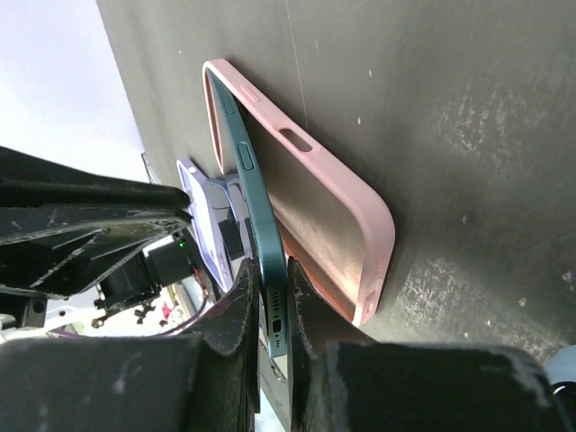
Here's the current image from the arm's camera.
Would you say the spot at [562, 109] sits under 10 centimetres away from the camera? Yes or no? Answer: yes
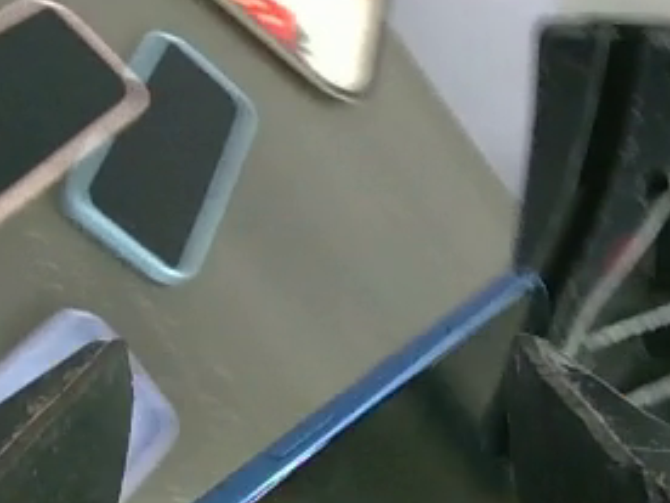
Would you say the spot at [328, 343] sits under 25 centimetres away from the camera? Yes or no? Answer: no
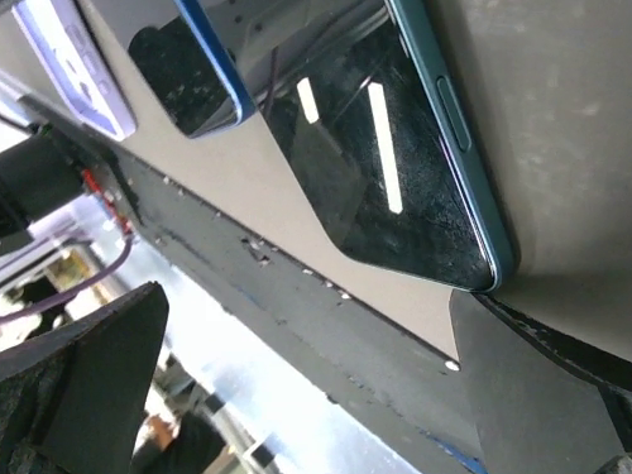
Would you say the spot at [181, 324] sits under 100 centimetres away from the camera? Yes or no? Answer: yes
